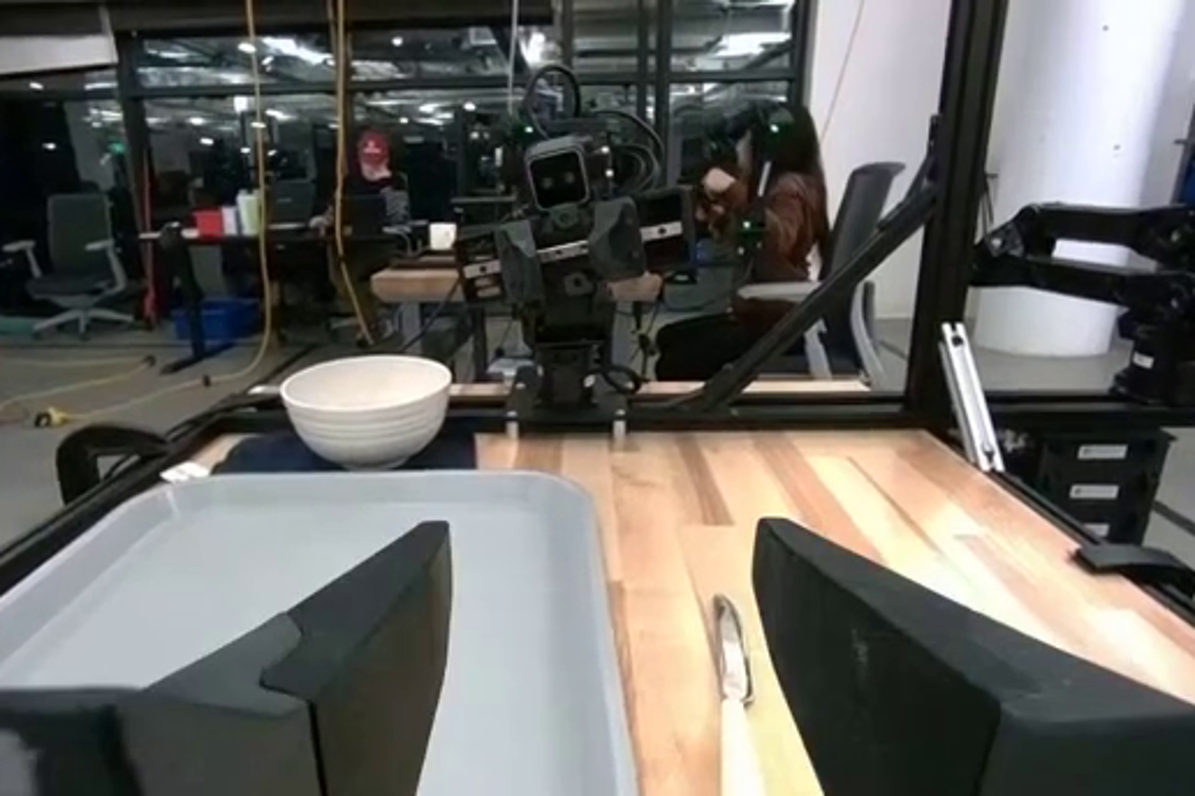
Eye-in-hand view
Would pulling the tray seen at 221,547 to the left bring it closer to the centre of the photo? no
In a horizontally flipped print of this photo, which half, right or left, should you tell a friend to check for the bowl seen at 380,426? right
